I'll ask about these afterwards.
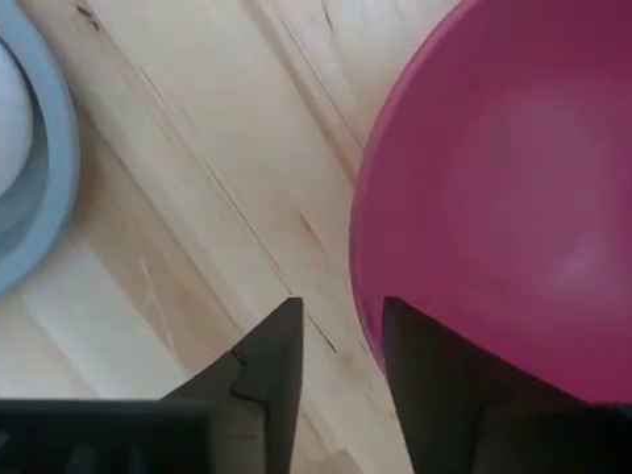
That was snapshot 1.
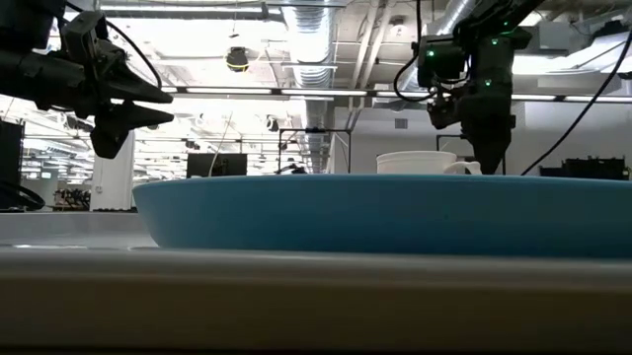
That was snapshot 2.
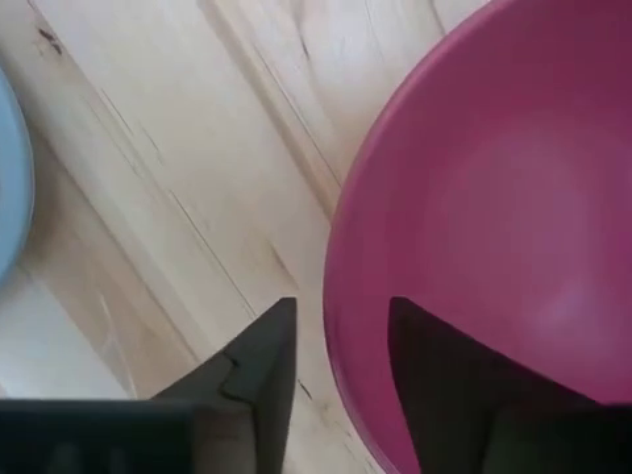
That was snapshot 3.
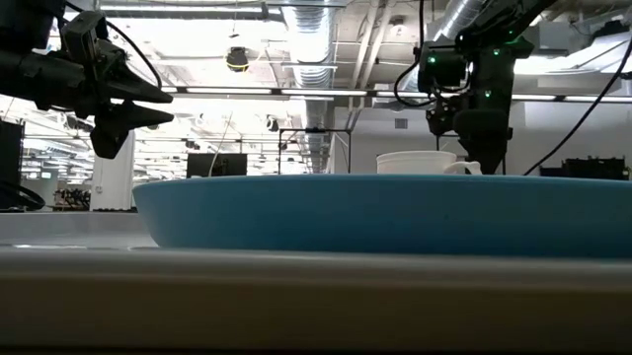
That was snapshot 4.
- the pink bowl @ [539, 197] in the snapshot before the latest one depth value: 17cm.
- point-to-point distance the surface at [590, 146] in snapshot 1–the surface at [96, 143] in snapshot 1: 20cm.
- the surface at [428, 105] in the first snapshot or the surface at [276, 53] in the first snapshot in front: The surface at [428, 105] in the first snapshot.
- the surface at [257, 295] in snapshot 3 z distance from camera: 18cm.
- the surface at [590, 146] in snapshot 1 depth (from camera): 16cm.
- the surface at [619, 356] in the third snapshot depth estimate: 16cm.
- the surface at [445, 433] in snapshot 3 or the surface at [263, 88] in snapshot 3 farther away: The surface at [263, 88] in snapshot 3.
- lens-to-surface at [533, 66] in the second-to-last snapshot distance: 13cm.
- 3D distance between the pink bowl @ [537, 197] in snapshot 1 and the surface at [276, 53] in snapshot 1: 12cm.
